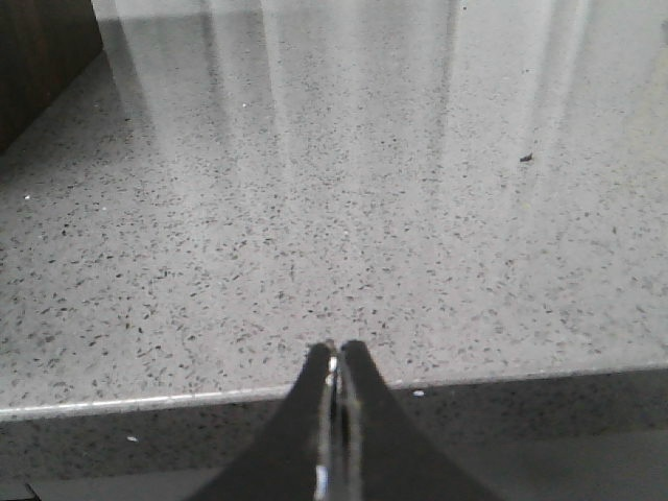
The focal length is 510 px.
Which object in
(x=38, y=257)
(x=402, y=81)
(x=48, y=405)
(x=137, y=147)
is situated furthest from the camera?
(x=402, y=81)

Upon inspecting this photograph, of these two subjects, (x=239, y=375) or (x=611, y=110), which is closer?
(x=239, y=375)

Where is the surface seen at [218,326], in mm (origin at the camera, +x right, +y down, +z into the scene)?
(-43, 31, 185)

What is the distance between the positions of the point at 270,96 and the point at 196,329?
217 mm

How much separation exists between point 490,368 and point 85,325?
0.143 metres

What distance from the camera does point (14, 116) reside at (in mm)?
307

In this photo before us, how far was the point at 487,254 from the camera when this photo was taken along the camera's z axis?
0.213 m

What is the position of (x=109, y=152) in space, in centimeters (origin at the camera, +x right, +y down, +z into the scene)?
(-13.0, -4.9, 29.2)

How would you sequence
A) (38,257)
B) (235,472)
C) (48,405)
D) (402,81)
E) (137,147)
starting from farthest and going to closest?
(402,81)
(137,147)
(38,257)
(48,405)
(235,472)

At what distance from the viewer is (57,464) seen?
17.0 centimetres

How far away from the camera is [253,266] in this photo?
21.1 cm

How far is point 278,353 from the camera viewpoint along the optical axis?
6.88 inches

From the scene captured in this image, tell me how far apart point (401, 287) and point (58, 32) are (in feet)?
1.072

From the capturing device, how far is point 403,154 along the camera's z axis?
28.3 centimetres

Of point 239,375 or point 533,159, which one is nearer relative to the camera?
point 239,375

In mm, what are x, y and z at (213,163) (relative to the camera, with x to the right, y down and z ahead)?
(-68, -42, 279)

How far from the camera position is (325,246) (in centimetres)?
22.0

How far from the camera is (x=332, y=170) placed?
271 mm

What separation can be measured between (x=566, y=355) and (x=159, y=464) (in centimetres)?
14.0

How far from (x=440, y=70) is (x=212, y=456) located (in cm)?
31.8

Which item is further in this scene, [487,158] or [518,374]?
[487,158]

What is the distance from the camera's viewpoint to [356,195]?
0.826 feet

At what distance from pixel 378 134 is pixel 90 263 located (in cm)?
17.2
